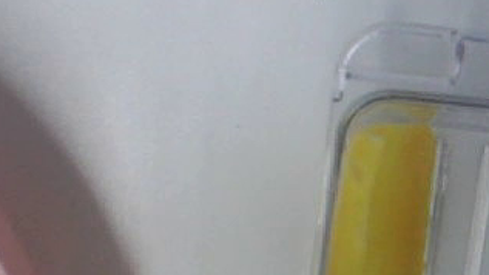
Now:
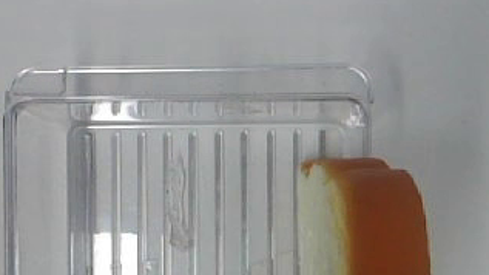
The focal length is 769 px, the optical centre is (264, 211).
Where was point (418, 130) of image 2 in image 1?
out of view
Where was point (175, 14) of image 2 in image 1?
out of view
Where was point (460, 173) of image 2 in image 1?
out of view
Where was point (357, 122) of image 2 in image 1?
out of view
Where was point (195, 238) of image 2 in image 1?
out of view
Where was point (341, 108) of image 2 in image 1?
out of view
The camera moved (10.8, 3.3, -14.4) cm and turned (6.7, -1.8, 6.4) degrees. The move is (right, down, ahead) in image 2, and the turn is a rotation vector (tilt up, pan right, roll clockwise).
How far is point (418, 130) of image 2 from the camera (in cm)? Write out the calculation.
Match in image 1: out of view, so can't triangulate
Depth by eye ≈ 30.9 cm
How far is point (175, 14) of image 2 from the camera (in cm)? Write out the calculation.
Match in image 1: out of view, so can't triangulate
Depth by eye ≈ 31.5 cm
